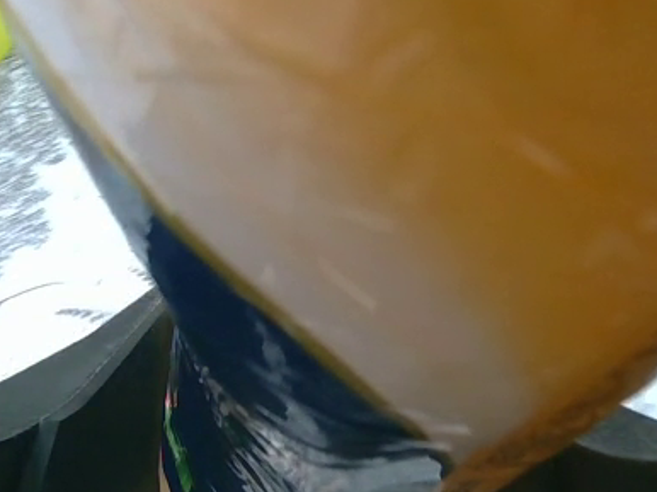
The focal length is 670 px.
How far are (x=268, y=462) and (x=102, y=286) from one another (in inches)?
6.26

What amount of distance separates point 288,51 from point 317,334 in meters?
0.026

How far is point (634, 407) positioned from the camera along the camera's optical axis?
228 mm

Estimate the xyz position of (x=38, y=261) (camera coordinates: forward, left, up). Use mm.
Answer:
(229, 101, -5)

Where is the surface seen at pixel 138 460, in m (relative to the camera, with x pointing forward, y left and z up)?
(0.112, 0.032, -0.036)

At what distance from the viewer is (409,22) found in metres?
0.047

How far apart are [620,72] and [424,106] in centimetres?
1.4

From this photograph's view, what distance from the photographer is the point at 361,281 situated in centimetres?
5.8

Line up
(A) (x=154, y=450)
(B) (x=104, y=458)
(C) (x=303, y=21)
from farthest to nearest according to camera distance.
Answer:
(A) (x=154, y=450), (B) (x=104, y=458), (C) (x=303, y=21)

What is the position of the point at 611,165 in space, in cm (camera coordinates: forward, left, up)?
(4.9, -2.1, 0.6)

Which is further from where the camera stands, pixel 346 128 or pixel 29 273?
pixel 29 273

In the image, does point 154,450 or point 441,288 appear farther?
point 154,450

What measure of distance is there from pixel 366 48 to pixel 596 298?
1.06 inches

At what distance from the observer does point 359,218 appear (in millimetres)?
55

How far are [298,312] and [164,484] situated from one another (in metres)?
0.075

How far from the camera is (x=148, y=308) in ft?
0.418

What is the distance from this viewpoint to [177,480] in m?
0.111

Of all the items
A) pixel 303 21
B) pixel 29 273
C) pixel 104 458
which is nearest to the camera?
pixel 303 21

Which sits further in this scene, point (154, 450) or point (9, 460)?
point (154, 450)

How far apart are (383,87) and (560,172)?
0.015 meters

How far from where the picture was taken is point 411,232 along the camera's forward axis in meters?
0.054

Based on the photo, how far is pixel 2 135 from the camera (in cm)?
24.4

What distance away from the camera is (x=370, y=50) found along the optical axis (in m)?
0.049
